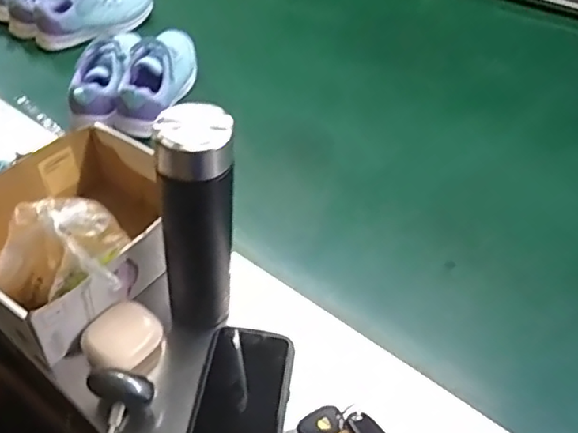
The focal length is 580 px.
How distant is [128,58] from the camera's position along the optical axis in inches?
32.39

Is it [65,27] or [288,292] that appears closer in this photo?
[288,292]

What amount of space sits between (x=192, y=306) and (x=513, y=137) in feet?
1.583

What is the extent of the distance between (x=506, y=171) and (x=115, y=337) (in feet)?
1.679

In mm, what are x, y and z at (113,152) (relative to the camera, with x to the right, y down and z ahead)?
(-209, -74, 656)

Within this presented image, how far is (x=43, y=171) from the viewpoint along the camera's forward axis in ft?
2.051

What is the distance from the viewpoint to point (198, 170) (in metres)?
0.449

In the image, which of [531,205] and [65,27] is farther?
[65,27]

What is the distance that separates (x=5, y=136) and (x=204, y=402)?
52.0cm

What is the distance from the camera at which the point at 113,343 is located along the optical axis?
1.736ft

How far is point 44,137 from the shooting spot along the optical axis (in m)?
0.789

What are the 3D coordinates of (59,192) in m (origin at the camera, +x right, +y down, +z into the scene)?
(-0.274, -0.029, 0.649)

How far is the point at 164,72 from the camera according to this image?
32.05 inches

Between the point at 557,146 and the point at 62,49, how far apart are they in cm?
77.0

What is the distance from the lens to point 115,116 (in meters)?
0.800

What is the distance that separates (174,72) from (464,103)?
16.39 inches

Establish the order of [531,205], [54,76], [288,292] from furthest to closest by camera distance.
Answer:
[54,76], [531,205], [288,292]

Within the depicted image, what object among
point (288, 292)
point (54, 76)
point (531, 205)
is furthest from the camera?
point (54, 76)

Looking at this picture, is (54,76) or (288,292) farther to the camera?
(54,76)

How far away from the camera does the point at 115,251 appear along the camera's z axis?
0.512m

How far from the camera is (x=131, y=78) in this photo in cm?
81.8

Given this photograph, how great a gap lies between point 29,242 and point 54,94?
0.550 metres

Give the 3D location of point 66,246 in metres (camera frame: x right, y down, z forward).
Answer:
(-0.194, 0.025, 0.473)
